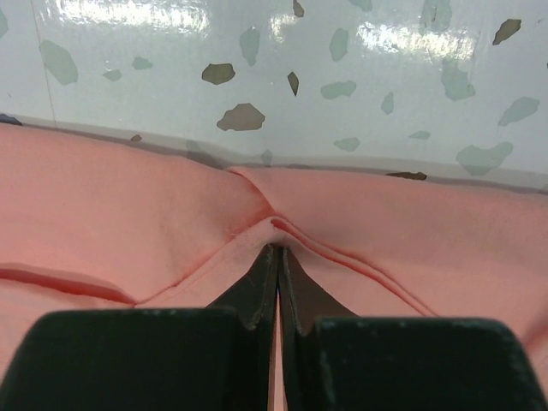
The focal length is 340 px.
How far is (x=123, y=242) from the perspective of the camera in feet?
0.561

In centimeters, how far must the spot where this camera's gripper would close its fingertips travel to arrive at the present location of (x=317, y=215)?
2.4

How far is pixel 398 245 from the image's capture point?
158 millimetres

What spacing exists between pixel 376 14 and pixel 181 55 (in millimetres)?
78

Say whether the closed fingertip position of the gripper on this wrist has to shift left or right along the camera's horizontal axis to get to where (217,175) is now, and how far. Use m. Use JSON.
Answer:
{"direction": "left", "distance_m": 0.027}

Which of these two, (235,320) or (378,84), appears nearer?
(235,320)

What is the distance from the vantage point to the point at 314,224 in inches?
6.15

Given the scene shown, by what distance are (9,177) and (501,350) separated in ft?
0.666

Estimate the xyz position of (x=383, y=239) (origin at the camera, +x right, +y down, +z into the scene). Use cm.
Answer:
(4.8, 1.3, 15.8)

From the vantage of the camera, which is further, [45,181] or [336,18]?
[45,181]

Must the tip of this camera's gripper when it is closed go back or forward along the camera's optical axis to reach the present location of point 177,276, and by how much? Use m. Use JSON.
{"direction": "forward", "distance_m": 0.026}

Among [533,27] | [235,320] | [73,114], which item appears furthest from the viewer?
[73,114]

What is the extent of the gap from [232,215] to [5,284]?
140 mm

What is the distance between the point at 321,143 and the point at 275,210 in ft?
0.118

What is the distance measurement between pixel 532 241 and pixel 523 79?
69mm

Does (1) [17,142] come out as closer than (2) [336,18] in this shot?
No

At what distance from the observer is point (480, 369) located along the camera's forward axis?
3.0 centimetres

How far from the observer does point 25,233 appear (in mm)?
179

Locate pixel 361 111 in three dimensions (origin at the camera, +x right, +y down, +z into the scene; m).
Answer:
(0.034, -0.041, 0.141)

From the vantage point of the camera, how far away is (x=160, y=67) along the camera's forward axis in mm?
140

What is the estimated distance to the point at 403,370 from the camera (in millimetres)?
30

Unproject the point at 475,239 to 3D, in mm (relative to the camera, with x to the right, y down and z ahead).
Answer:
(88, 13, 152)

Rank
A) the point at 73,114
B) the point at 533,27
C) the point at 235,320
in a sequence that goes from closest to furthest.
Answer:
1. the point at 235,320
2. the point at 533,27
3. the point at 73,114

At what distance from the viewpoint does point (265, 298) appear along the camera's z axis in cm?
8.6

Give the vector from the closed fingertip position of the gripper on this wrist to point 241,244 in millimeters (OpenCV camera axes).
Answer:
(-18, -2, 11)

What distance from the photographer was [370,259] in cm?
16.3

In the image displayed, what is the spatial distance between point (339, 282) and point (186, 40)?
0.129 m
